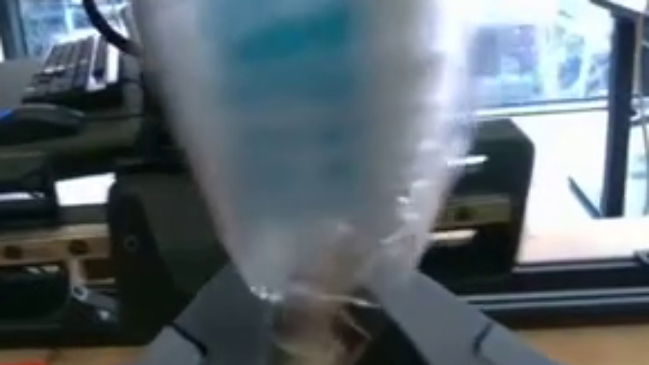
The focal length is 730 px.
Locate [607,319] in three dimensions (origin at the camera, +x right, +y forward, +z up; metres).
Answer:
(0.218, 0.596, -0.105)

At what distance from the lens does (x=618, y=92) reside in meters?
2.513

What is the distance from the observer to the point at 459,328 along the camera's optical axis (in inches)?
2.99

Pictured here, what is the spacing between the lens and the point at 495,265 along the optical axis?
0.856 feet

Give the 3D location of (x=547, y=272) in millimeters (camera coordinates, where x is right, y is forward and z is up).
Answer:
(185, 639, -74)

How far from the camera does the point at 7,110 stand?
91.9 centimetres

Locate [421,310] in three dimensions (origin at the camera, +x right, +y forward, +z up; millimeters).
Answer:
(10, 81, -14)

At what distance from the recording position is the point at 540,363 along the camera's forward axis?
2.74 inches

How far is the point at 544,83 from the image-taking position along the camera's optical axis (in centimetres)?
349.2

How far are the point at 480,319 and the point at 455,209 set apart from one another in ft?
0.558

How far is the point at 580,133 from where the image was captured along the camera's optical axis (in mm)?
3363

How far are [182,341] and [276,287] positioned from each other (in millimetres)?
18

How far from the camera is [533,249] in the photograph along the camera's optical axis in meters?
0.680

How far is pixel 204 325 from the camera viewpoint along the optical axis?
73 millimetres
